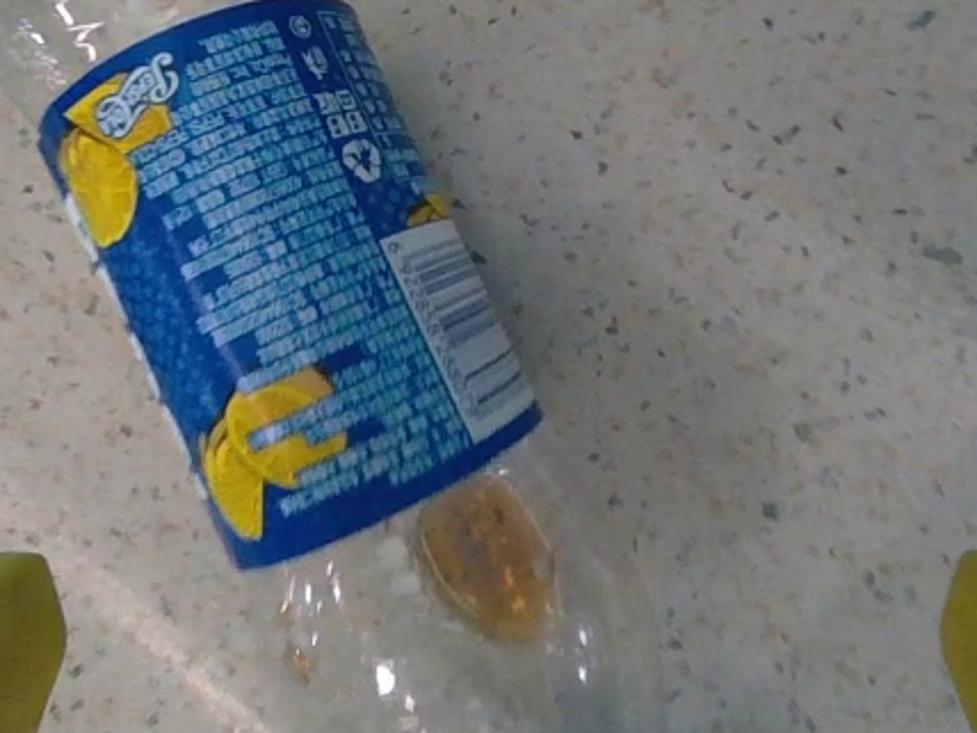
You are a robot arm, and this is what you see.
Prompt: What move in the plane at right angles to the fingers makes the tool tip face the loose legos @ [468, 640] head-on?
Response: not in this picture

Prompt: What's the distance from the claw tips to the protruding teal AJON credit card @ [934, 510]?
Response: not found

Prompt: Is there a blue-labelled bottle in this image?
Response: yep

